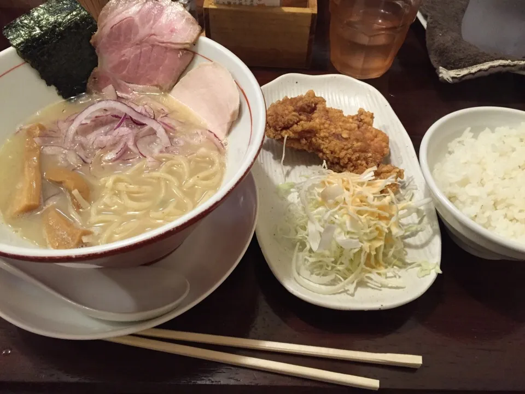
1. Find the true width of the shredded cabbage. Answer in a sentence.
The real-world width of the shredded cabbage is close to 11.3 centimetres.
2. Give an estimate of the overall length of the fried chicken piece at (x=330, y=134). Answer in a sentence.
The estimated length of the fried chicken piece at (x=330, y=134) is 11.6 centimetres.
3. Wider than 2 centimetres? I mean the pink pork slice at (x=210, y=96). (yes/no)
yes
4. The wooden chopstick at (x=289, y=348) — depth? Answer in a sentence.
Seen from the camera, the wooden chopstick at (x=289, y=348) lies at a depth of 32.1 centimetres.
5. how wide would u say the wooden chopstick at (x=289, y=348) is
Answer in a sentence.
The real-world width of the wooden chopstick at (x=289, y=348) is close to 0.5 centimetres.
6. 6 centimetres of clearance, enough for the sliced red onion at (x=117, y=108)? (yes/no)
yes
